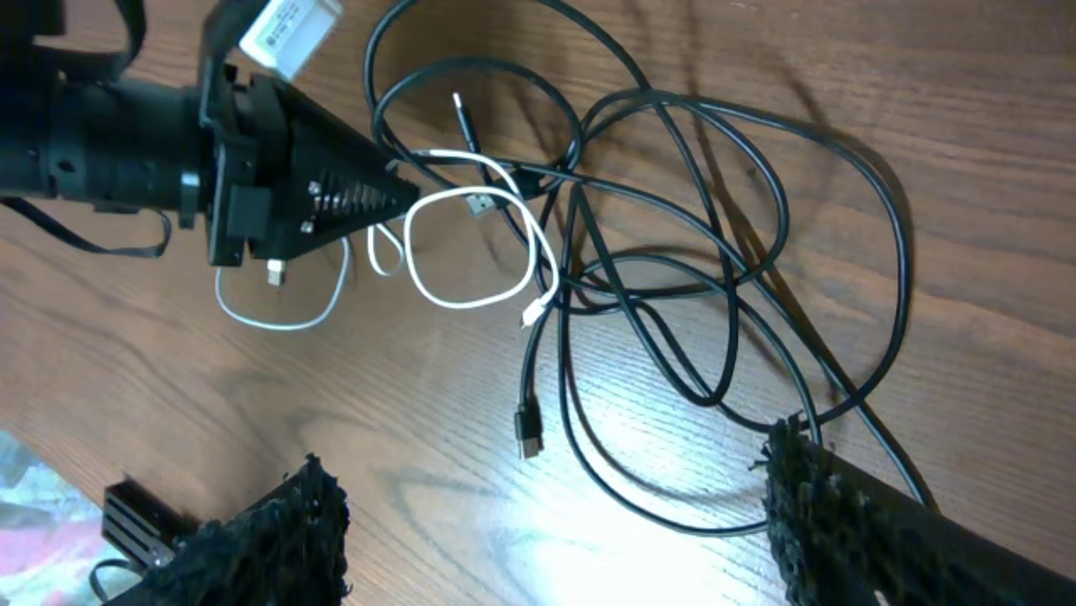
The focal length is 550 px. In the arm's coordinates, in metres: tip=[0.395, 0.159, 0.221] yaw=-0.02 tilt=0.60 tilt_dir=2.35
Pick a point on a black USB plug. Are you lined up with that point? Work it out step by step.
Black USB plug: pixel (528, 414)
Going straight down, the gripper lands at: (716, 355)
Gap right in the image ≈ -0.115 m
Gap up in the image ≈ -0.045 m
Image right, in the arm's axes = (cos(yaw), sin(yaw)) = (cos(-0.02), sin(-0.02)) = (1.000, -0.020)
Image up, in the arm's axes = (-sin(yaw), cos(yaw)) = (0.020, 1.000)
Move = gap right · image right + gap up · image up = -0.115 · (1.000, -0.020) + (-0.045) · (0.020, 1.000) = (-0.116, -0.043) m
New position = tip + move = (0.395, 0.159) + (-0.116, -0.043) = (0.279, 0.116) m
Distance to move = √((-0.116)² + (-0.043)²) = 0.124 m
Lined up (within 0.02 m)? 0.124 ≥ 0.02, so no
